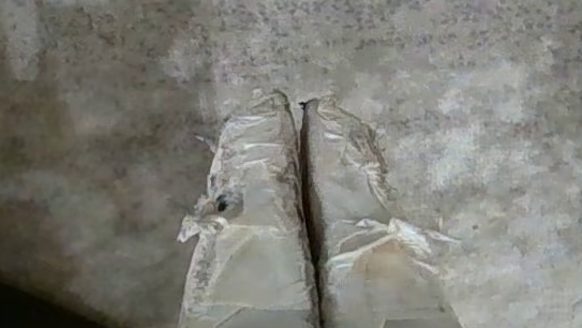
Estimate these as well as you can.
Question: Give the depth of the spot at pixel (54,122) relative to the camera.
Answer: 17.1in or so.

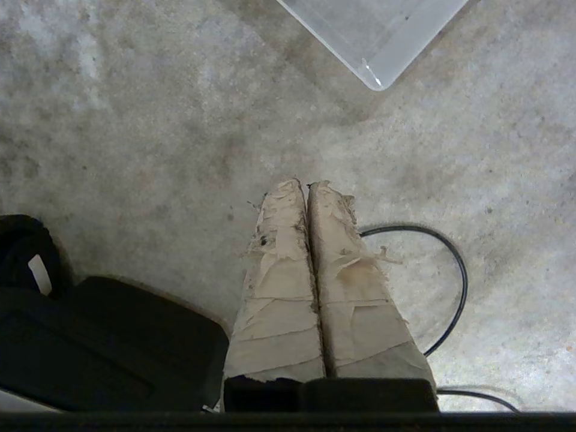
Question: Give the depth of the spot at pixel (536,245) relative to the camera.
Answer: 18.5in or so.

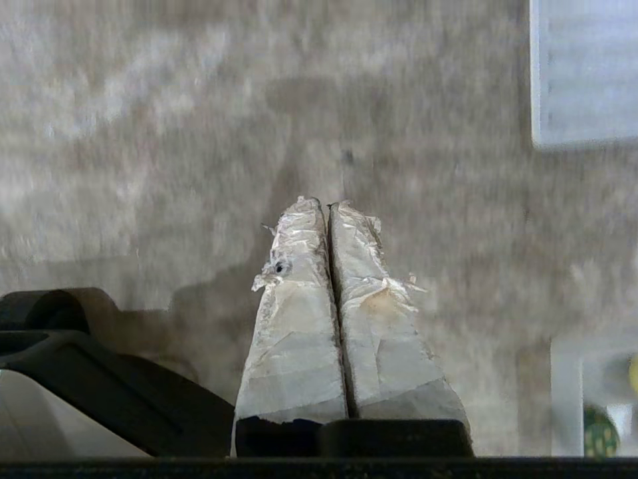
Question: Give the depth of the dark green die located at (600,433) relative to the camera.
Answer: 20.0in or so.

